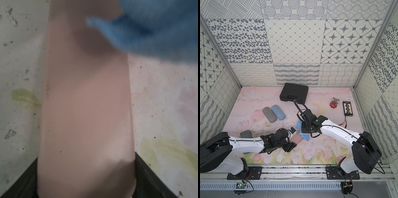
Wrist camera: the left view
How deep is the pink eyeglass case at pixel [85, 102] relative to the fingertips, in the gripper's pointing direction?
9 mm
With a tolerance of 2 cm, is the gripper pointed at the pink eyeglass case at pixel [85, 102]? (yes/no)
no
